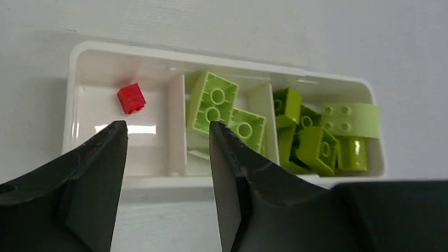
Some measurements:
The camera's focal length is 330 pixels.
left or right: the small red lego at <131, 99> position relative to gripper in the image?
Left

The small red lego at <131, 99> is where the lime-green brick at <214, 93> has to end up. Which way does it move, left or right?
Left

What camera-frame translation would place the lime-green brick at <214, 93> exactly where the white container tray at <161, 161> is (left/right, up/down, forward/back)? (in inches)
Left: 1.7 inches / down: 2.3 inches / forward: 0.6 inches

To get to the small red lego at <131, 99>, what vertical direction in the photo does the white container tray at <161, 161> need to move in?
Up

